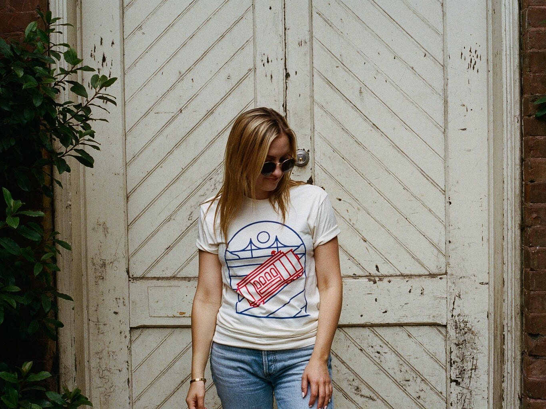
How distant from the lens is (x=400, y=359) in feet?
8.60

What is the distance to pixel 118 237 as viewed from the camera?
2648mm

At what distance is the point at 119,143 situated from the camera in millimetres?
2626

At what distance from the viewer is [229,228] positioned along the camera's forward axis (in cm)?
187

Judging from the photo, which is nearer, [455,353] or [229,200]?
[229,200]

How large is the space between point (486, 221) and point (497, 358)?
0.75 metres

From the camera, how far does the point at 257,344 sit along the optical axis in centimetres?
178

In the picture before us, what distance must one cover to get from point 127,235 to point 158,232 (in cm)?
18

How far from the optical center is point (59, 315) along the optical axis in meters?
2.55

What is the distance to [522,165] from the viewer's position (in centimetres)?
241

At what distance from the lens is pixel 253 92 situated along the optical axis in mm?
2612

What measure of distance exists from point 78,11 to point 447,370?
2.86 m

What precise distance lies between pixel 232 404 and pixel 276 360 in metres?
0.26

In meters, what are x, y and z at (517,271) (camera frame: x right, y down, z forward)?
(1.27, 0.35, 2.45)

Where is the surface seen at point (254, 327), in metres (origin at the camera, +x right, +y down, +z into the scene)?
(-0.07, 0.47, 1.80)

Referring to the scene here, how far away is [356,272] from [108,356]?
1.48 meters

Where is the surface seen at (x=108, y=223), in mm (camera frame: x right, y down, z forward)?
(-925, 107, 2648)

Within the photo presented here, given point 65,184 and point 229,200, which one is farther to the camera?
point 65,184

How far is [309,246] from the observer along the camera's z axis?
1822mm

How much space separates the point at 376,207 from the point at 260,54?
1060mm

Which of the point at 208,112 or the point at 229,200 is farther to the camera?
the point at 208,112
